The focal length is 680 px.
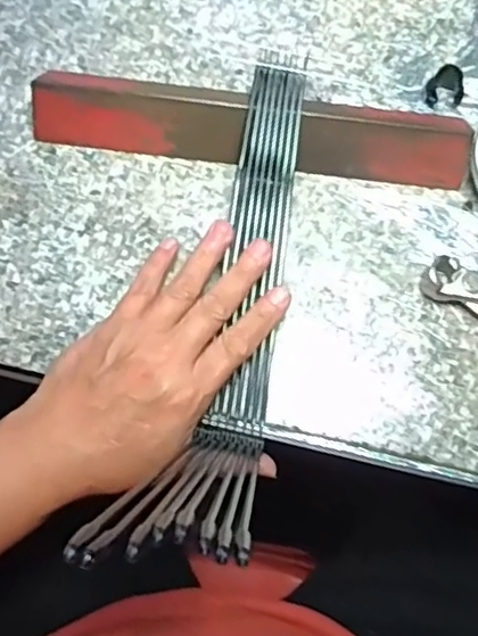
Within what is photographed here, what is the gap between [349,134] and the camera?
0.400 metres

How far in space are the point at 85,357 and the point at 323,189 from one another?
174mm

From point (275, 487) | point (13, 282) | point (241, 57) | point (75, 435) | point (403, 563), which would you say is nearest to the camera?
point (75, 435)

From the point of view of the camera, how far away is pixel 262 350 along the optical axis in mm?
382

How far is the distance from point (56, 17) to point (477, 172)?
287 mm

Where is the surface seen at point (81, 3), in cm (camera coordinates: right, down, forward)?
(-10.4, -20.8, 44.4)

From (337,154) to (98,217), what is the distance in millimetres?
148

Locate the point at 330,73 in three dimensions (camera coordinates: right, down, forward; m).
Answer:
(0.059, -0.158, 0.431)

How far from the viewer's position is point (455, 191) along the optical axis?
1.344 feet

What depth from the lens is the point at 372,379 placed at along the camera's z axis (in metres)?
0.381

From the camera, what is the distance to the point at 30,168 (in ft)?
1.350

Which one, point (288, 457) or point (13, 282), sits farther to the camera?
point (288, 457)

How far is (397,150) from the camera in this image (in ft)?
1.323

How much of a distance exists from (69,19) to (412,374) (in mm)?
314

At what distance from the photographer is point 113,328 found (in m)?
0.361

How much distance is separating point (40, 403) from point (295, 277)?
158 mm

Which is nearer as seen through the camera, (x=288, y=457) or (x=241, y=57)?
(x=241, y=57)

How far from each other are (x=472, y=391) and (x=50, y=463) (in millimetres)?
230

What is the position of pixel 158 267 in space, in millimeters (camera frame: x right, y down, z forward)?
(-45, -29, 381)

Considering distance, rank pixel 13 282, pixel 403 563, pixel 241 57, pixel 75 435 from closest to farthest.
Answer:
pixel 75 435 < pixel 13 282 < pixel 241 57 < pixel 403 563

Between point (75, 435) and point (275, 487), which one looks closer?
point (75, 435)

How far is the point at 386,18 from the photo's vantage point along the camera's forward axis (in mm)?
444

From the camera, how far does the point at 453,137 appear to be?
39.9cm
